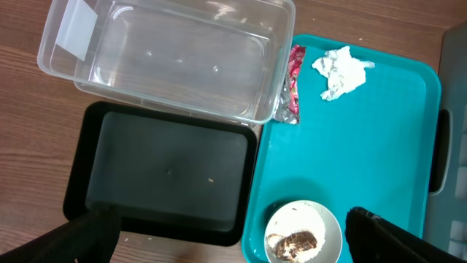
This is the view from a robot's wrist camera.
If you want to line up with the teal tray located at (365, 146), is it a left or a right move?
right
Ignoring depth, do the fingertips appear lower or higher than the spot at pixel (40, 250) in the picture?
higher
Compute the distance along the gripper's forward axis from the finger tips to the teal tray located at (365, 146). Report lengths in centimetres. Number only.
29.9
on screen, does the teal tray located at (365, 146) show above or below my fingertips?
above
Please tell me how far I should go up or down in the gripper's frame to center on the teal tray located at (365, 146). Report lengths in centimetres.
13.7 down
